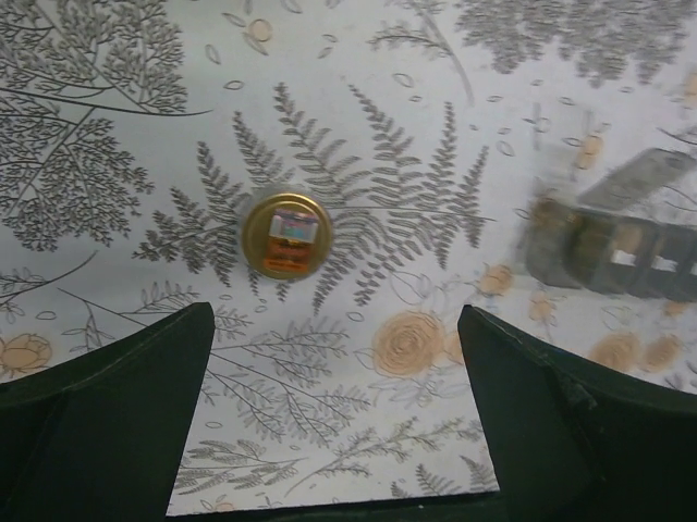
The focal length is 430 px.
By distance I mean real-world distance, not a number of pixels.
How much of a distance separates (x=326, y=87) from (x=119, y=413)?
0.439 ft

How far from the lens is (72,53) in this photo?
142mm

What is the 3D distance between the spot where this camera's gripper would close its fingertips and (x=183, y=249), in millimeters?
73

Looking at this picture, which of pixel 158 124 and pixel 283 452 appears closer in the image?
pixel 158 124

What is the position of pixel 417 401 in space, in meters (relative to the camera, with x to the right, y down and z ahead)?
(0.044, 0.078, 0.242)

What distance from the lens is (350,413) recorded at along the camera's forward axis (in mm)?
233

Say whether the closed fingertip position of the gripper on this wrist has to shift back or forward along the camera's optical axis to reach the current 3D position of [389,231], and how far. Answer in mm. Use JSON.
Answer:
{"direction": "forward", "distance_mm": 48}

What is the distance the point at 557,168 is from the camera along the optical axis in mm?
207

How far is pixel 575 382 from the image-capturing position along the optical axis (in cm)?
8.1

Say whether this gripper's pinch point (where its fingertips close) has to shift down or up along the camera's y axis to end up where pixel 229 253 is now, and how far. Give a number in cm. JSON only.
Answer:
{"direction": "up", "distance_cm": 2.3}

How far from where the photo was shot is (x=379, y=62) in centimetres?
16.8

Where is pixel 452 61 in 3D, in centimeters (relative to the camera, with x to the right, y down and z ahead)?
(4.6, -8.4, 17.5)

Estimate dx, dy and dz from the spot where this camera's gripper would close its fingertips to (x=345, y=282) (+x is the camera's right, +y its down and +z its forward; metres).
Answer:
(0.004, -0.010, 0.052)

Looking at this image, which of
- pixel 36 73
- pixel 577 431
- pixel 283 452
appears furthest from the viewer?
pixel 283 452

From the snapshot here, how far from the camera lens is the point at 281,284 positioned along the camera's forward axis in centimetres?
19.3

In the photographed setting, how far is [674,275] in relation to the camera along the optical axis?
225mm

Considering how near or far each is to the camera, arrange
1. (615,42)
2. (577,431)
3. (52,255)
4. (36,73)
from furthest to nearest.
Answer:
(615,42) > (52,255) > (36,73) > (577,431)

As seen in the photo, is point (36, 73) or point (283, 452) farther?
point (283, 452)

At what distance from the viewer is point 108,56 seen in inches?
5.70

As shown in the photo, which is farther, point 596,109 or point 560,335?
point 560,335

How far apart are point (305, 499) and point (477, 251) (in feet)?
0.571

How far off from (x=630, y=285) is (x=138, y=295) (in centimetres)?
24.0

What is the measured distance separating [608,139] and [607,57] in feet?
0.126

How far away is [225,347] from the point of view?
0.652ft

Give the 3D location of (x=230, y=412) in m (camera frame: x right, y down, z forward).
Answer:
(-0.055, 0.074, 0.213)

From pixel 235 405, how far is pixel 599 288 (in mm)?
192

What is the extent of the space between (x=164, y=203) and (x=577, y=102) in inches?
7.43
